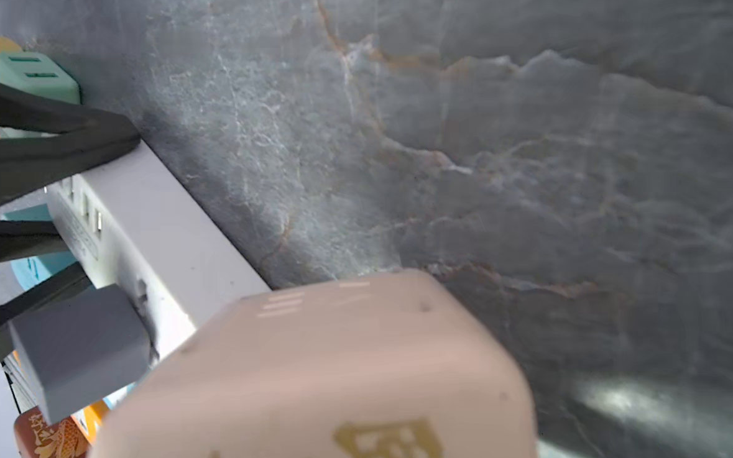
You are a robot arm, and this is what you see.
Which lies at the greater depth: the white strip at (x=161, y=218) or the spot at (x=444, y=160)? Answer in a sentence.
My answer is the white strip at (x=161, y=218).
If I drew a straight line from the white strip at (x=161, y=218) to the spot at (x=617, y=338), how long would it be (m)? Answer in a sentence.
The distance is about 0.138 metres.
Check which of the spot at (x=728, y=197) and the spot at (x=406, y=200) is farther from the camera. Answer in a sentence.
The spot at (x=406, y=200) is further away.
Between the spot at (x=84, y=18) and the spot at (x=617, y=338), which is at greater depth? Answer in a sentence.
The farther one is the spot at (x=84, y=18).
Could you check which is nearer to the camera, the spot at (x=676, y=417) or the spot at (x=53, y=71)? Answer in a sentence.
That's the spot at (x=676, y=417).
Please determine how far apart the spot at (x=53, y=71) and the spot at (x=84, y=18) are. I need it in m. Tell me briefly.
Around 0.035 metres, point to point.
